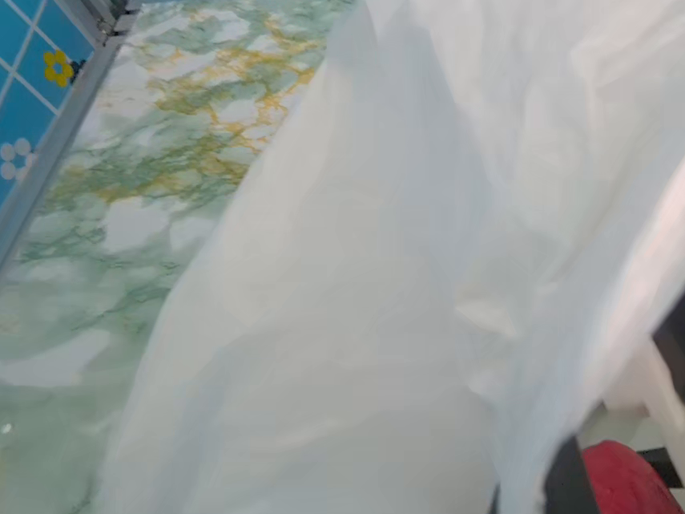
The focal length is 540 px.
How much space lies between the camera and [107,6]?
0.596 meters

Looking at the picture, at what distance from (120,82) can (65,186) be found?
0.319ft

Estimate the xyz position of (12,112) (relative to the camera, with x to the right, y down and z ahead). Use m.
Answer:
(-0.255, -0.120, 0.553)

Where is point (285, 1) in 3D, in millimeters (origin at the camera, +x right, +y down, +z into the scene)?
(-53, -223, 520)

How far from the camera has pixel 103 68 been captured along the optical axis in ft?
1.800

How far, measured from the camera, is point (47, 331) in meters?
0.417

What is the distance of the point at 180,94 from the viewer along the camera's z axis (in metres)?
0.492

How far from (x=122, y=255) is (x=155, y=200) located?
39 mm

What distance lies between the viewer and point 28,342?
41.7cm

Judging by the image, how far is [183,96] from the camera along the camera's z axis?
48.9 cm

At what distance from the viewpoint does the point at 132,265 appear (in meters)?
0.423

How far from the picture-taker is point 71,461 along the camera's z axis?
37.1cm

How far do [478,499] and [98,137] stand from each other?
0.426 m

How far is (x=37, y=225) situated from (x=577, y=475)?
1.474 ft

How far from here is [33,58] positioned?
0.569 meters

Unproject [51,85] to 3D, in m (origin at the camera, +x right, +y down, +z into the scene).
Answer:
(-0.247, -0.152, 0.587)
